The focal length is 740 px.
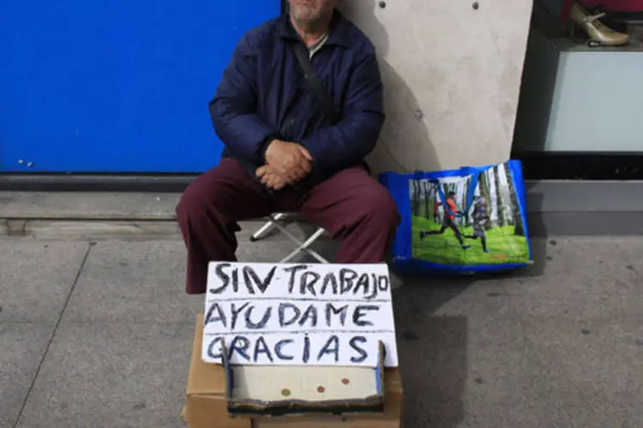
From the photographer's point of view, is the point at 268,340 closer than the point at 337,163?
Yes

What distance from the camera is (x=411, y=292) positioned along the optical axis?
136 inches

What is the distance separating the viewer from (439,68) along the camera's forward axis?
3.49 metres

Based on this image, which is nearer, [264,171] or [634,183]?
[264,171]

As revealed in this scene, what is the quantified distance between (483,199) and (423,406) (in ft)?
3.98

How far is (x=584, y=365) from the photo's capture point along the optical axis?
3.00 m

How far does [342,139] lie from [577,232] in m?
1.62

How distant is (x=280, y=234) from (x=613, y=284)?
5.37 feet

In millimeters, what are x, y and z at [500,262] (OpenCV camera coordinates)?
(842, 228, 3486)

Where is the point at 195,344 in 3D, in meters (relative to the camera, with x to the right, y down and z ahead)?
(-0.41, 0.42, 2.40)

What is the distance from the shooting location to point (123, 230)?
3.75m

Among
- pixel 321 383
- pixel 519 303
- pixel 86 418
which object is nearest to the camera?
pixel 321 383

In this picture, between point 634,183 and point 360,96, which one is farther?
point 634,183

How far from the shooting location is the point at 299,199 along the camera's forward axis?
3.09 meters

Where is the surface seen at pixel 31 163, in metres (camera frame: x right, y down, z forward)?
(-1.49, -0.26, 3.80)

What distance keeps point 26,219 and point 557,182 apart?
278cm

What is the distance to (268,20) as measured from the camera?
3289 millimetres

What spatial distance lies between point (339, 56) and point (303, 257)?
1.06m

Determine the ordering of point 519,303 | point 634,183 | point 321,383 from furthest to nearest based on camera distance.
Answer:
point 634,183
point 519,303
point 321,383

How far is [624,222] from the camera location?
3.92 meters

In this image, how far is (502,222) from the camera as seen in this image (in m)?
3.56

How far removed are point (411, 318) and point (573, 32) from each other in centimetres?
175

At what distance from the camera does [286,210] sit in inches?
124
